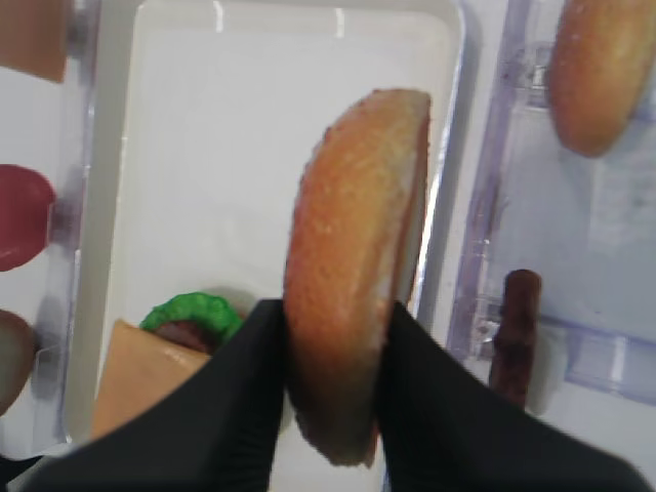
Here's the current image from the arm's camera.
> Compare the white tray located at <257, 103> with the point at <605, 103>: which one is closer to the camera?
The point at <605, 103>.
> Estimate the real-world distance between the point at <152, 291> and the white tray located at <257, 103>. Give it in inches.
6.5in.
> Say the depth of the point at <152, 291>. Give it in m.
0.386m.
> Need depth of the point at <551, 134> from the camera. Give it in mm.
282mm.
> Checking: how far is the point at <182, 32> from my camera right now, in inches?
14.3in.
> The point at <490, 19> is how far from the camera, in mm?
292mm.
